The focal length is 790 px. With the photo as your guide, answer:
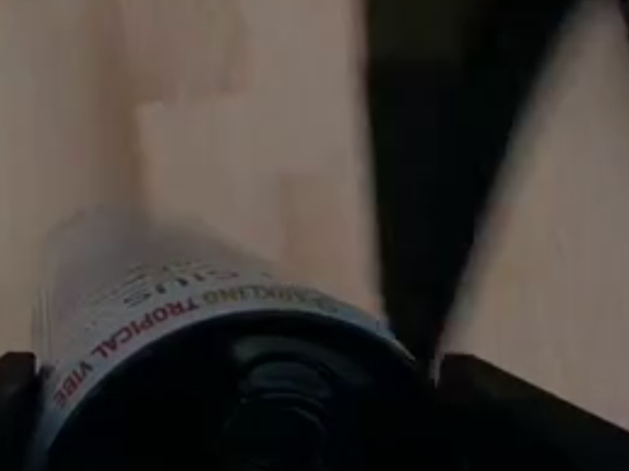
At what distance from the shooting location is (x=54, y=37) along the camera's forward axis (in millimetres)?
293

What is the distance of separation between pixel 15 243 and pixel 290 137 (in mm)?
110

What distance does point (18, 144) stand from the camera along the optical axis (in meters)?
0.283

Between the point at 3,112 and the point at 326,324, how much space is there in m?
0.232

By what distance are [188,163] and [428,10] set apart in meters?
0.194

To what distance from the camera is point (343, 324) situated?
0.095 metres

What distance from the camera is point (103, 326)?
0.314 ft

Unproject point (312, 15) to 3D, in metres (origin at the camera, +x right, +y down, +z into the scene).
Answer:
(-0.002, -0.086, 0.314)

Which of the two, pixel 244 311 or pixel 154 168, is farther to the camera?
pixel 154 168

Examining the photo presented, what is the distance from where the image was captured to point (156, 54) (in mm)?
299

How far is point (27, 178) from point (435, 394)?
8.72 inches

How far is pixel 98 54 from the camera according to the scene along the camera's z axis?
295mm

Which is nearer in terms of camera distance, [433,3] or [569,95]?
[433,3]

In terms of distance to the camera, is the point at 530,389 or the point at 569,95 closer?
the point at 530,389

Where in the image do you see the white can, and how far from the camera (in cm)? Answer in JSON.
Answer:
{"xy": [222, 460], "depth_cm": 9.2}

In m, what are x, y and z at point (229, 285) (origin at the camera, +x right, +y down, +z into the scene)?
(-0.011, 0.006, 0.098)

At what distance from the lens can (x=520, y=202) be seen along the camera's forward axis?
0.314 metres

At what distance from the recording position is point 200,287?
97 millimetres
